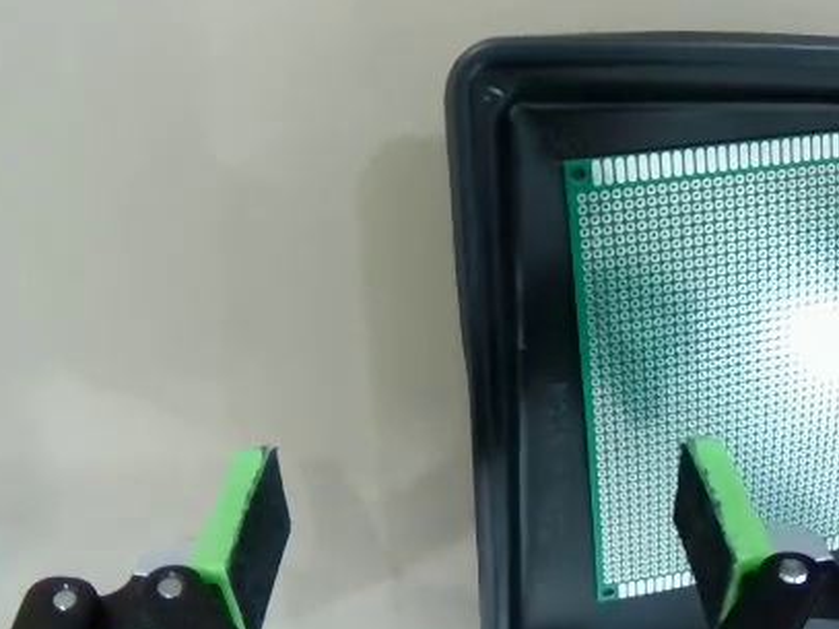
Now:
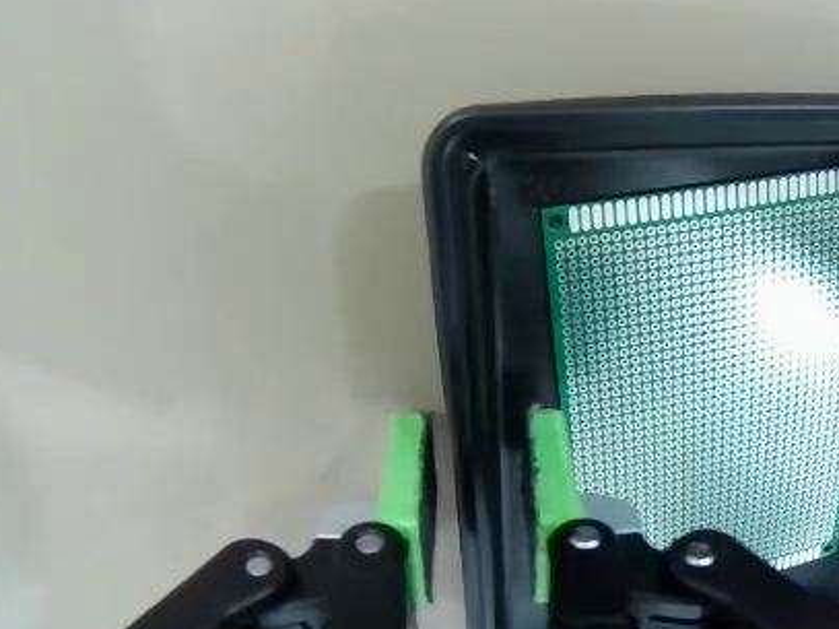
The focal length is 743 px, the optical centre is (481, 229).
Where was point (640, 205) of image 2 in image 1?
[663, 159]
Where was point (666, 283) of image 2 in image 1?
[690, 242]
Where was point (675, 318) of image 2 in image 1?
[699, 285]
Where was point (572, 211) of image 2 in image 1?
[594, 164]
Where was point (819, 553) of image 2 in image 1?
out of view
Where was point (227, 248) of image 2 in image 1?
[244, 196]
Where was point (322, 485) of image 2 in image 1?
[331, 455]
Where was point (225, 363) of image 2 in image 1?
[236, 319]
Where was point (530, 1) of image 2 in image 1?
out of view
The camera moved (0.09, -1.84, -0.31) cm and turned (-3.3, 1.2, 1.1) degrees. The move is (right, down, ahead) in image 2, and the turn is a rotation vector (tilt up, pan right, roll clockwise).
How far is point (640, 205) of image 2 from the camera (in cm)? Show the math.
Same point in image 1: (663, 159)
Lens distortion: small
Without the rotation = (663, 159) rotated by (3.3, -1.2, -1.1) degrees = (646, 113)
Disparity in y = 113 - 205 = -92 px
Pixels from centre = 113 - 229 = -116 px
Depth = (focal length · move down - pixels from centre · move ahead) / disparity = (743 · (-1.84) - (-116) · (-0.31)) / (-92) = (-1367.12 - 35.96) / (-92) = -1403.08 / (-92) = 15.3 cm
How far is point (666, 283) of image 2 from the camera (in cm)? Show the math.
Same point in image 1: (690, 242)
Lens distortion: small
Without the rotation = (690, 242) rotated by (3.3, -1.2, -1.1) degrees = (673, 195)
Disparity in y = 195 - 283 = -88 px
Pixels from centre = 195 - 229 = -34 px
Depth = (focal length · move down - pixels from centre · move ahead) / disparity = (743 · (-1.84) - (-34) · (-0.31)) / (-88) = (-1367.12 - 10.54) / (-88) = -1377.66 / (-88) = 15.7 cm
